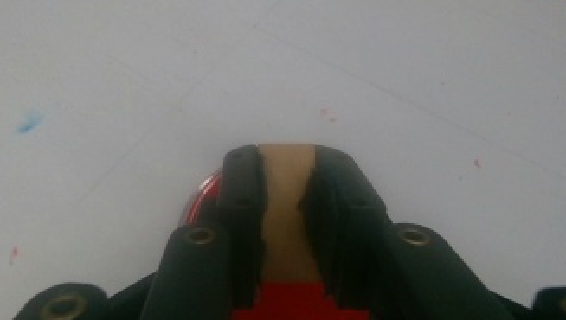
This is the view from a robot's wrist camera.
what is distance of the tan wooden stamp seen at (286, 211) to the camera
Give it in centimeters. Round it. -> Roughly 9 cm
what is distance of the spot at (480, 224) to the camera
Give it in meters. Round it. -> Roughly 0.17 m
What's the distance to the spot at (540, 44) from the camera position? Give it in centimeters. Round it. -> Roughly 24 cm
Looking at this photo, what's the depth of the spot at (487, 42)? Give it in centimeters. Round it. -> Roughly 23 cm
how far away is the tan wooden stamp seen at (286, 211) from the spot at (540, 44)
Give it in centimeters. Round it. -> Roughly 23 cm
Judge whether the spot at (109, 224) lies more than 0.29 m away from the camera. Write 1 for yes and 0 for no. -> 0
